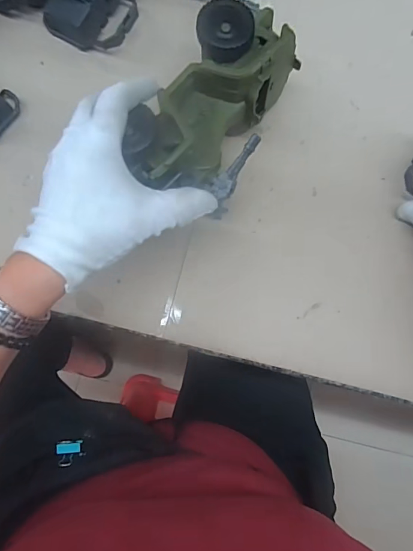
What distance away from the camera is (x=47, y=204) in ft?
0.939

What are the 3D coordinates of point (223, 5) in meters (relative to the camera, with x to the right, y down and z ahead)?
(0.016, -0.199, 0.332)

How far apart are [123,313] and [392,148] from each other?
302 mm

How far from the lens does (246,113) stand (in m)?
0.356

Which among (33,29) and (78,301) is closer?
(78,301)

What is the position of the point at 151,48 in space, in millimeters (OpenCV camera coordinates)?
(-49, -208, 412)

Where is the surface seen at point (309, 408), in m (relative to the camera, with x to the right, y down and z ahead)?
(0.134, 0.176, 0.494)

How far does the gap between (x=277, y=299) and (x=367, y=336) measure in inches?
3.58

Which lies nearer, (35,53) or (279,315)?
(279,315)

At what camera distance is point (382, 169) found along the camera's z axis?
397mm

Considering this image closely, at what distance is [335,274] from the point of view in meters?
0.374

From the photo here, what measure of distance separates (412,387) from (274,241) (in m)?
0.188

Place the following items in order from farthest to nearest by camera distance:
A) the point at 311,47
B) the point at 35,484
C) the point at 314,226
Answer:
the point at 311,47, the point at 314,226, the point at 35,484

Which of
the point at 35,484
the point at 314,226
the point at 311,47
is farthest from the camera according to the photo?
the point at 311,47

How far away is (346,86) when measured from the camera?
41.8cm

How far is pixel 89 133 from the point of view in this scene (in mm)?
287

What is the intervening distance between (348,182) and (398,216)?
0.058m

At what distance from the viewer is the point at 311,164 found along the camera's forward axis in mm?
397

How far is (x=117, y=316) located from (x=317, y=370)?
189 mm

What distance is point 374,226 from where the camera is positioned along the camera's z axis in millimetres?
385

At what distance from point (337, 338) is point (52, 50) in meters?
0.377

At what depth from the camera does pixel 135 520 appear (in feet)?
0.783
